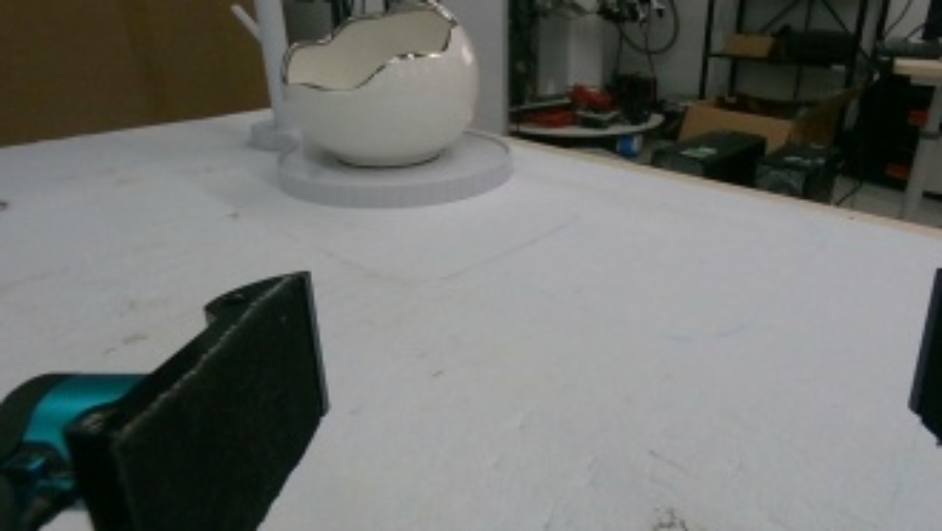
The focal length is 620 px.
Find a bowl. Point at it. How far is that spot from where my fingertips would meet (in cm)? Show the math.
Where the fingertips would meet: pixel (599, 306), depth ≈ 11.2 cm
Bowl: pixel (381, 81), depth ≈ 37.7 cm
Forward = object depth - fingertip depth = 37.7 - 11.2 = 26.5 cm
Right of the fingertips ≈ -11.2 cm
Down from the fingertips ≈ -12.1 cm
Distance = √(forward² + right² + down²) = √(26.5² + (-11.2)² + (-12.1)²) = 31.2 cm
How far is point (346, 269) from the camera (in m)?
0.31
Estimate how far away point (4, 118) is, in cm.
156.9
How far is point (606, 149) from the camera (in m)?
3.16
